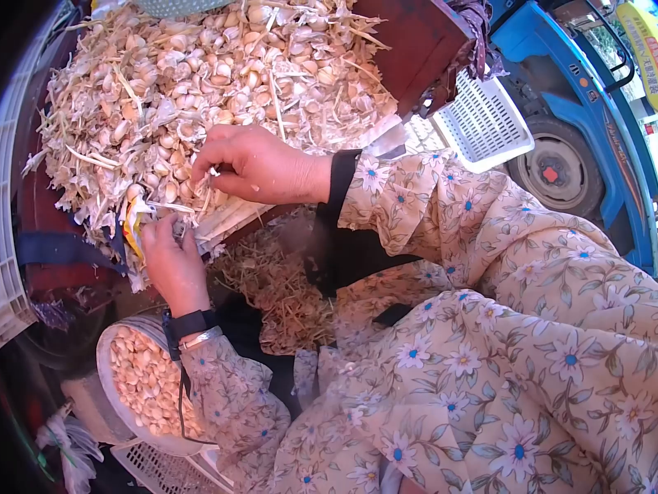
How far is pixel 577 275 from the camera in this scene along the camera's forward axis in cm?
9.1

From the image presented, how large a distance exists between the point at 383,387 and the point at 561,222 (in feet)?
0.617

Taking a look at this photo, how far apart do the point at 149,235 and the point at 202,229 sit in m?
0.087

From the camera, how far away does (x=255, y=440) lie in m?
0.210

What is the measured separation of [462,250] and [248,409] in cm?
28.1

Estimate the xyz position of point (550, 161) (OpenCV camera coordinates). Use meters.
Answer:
(0.825, -0.337, 0.640)

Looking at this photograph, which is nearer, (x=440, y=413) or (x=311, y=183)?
(x=440, y=413)

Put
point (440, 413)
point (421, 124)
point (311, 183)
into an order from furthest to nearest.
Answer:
1. point (421, 124)
2. point (311, 183)
3. point (440, 413)

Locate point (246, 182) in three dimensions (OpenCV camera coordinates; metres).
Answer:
(-0.075, -0.058, 0.214)

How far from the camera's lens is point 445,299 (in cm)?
18.8

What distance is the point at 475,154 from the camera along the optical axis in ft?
2.739

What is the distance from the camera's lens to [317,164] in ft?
0.730

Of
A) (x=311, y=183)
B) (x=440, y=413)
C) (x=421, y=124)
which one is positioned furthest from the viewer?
(x=421, y=124)

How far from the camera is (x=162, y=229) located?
0.253m

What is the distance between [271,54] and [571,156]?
1.007 m

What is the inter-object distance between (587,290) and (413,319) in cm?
14.7

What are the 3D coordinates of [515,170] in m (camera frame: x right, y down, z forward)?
(0.787, -0.337, 0.831)

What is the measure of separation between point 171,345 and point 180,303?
0.067 m

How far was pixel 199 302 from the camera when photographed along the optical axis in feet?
0.820

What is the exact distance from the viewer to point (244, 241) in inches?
28.24

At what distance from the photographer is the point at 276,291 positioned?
60.1 cm

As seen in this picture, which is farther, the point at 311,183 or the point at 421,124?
the point at 421,124
